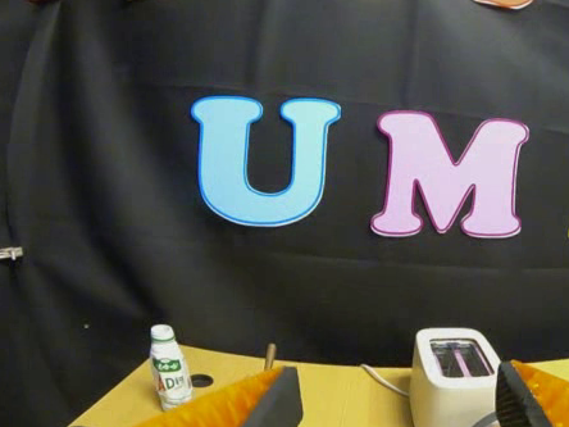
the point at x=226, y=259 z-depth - 38.4 inches
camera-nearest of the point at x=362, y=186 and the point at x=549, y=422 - the point at x=549, y=422
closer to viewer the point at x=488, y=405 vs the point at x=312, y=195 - the point at x=488, y=405
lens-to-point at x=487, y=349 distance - 23.7 inches
